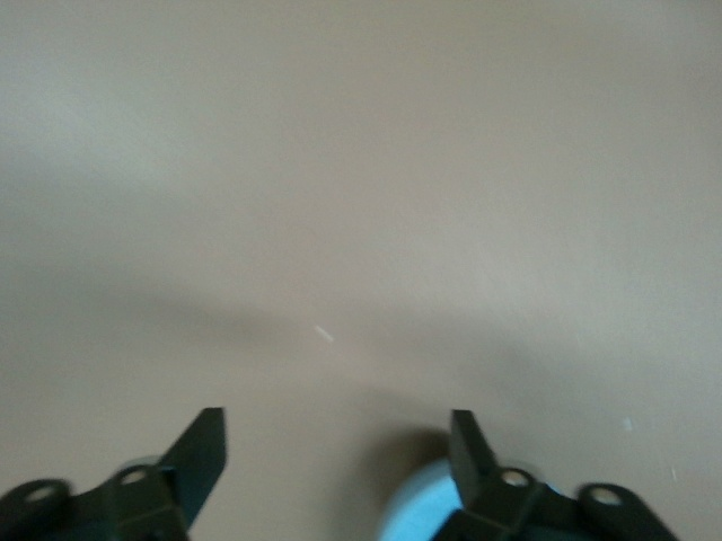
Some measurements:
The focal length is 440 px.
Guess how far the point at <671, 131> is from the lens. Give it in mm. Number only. 304
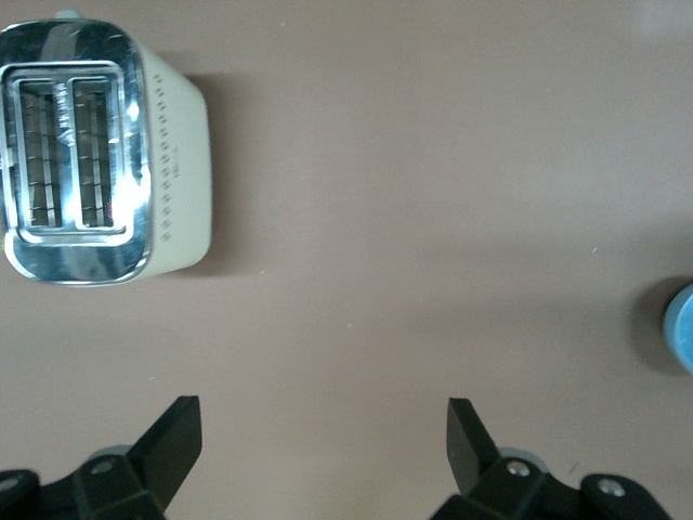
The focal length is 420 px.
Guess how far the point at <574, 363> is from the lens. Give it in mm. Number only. 568
